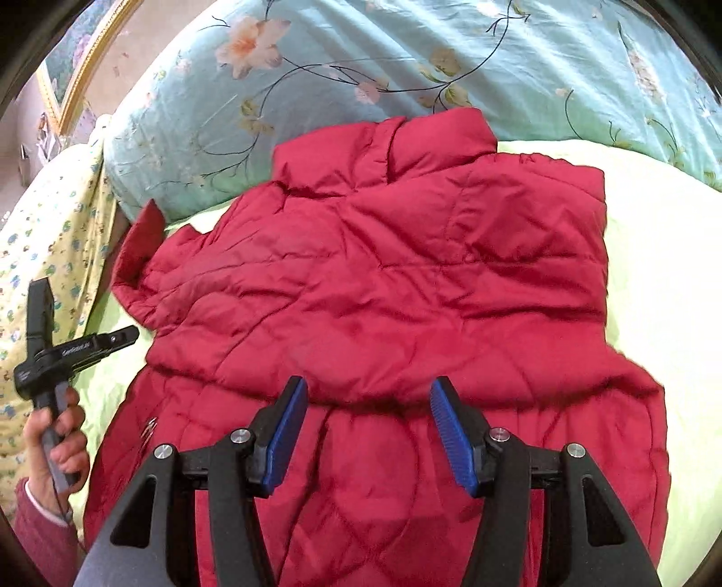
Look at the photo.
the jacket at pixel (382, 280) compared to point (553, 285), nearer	Point (553, 285).
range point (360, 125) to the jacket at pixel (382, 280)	23.1 cm.
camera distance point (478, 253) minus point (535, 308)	2.3 cm.
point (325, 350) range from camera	17.1 cm.
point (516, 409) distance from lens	12.6 cm.
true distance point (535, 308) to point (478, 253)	5.1 cm.
